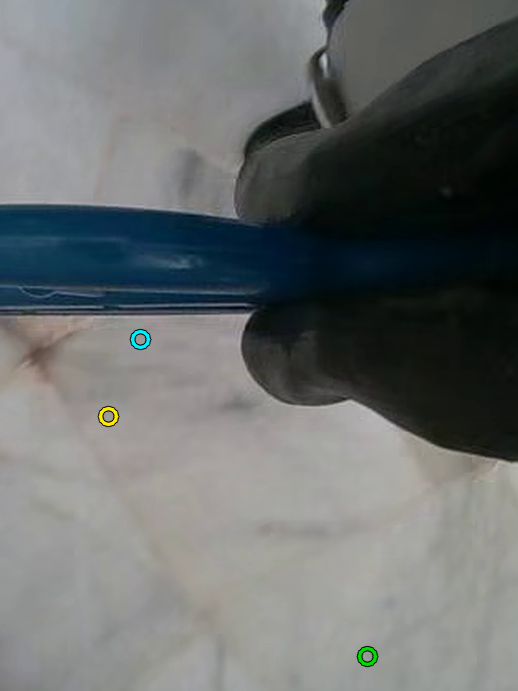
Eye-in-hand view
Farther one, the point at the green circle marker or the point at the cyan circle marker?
point at the green circle marker
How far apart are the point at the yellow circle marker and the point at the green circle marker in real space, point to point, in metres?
0.460
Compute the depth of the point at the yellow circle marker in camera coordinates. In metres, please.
0.651
